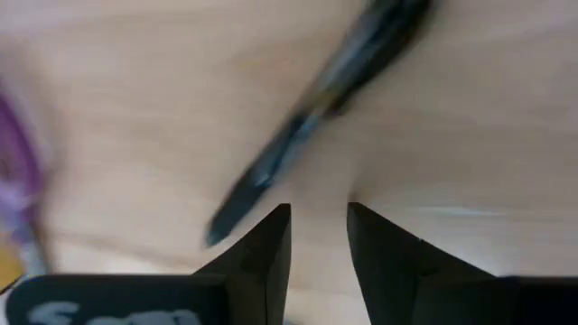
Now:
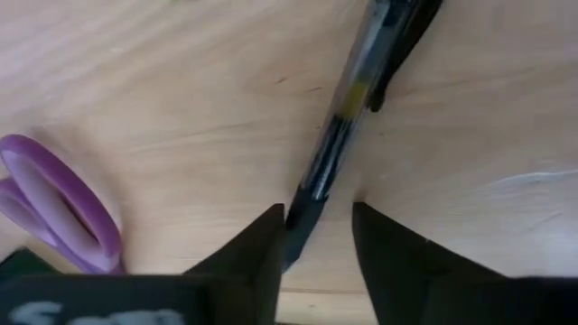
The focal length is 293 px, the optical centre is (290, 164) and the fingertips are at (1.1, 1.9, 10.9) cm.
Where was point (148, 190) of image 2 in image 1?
[91, 134]
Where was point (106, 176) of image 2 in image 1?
[50, 111]
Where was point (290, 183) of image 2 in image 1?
[244, 164]
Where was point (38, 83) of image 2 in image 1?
out of view
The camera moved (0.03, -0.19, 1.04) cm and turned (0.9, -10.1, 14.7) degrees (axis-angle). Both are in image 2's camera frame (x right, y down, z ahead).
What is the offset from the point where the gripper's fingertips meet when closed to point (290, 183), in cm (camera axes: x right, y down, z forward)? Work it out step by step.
In image 1: (244, 164)
Lens distortion: small
Corrected for the turn = (244, 164) rotated by (-0.9, 10.1, -14.7) degrees = (298, 174)
Disparity in y = 174 - 183 = -9 px, too small to triangulate
Depth by eye ≈ 10.5 cm
Right of the camera = (x - centre x) · depth / focal length = (290 - 290) · 10.5 / 293 = 0.0 cm
Down from the camera = (y - centre y) · depth / focal length = (183 - 164) · 10.5 / 293 = 0.7 cm
Offset = (right, down, depth) - fingertips = (0.0, 0.7, 10.5) - (1.1, 1.9, 10.9) = (-1.1, -1.2, -0.4) cm
Between the fingers? maybe
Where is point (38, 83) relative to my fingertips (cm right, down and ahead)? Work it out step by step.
In image 1: out of view, so can't triangulate
Depth by eye ≈ 10.7 cm
Right of the camera = (x - centre x) · depth / focal length = (38 - 290) · 10.7 / 293 = -9.2 cm
Down from the camera = (y - centre y) · depth / focal length = (83 - 164) · 10.7 / 293 = -3.0 cm
Offset = (right, down, depth) - fingertips = (-9.2, -3.0, 10.7) - (1.1, 1.9, 10.9) = (-10.3, -4.9, -0.2) cm
Between the fingers? no
